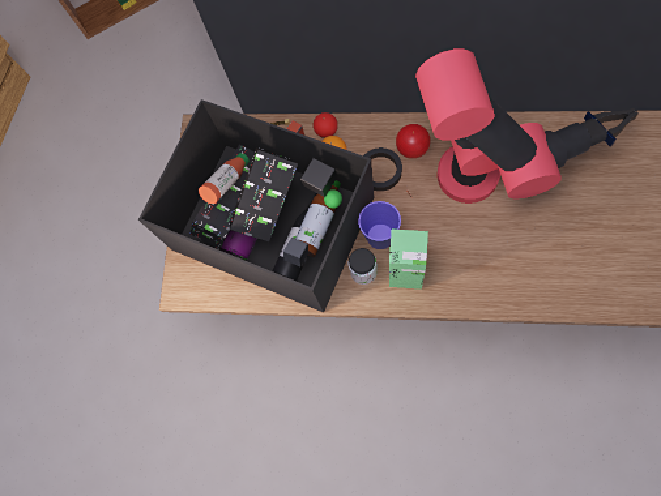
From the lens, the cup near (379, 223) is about 151 centimeters away.
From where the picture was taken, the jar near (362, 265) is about 139 centimeters away.
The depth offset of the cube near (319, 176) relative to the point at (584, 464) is -65 centimeters.
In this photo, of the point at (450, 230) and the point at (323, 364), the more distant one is the point at (323, 364).
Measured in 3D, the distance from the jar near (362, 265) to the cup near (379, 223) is 16 centimeters.
